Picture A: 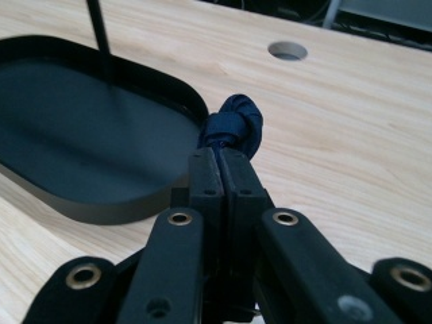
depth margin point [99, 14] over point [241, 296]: 6 in.
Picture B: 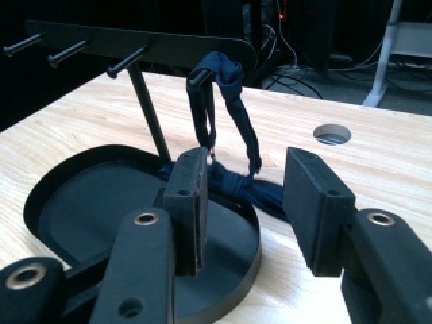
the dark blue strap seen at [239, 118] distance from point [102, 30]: 5 in.
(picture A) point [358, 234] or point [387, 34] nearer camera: Point [358, 234].
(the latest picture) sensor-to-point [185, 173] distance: 3 in.
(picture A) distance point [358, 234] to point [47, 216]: 9 in.
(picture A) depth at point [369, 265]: 8 in.
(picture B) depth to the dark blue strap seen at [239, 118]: 8 in.
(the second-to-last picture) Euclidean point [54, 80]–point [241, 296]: 13 in.
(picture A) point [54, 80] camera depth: 12 in.
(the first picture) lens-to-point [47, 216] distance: 8 in.
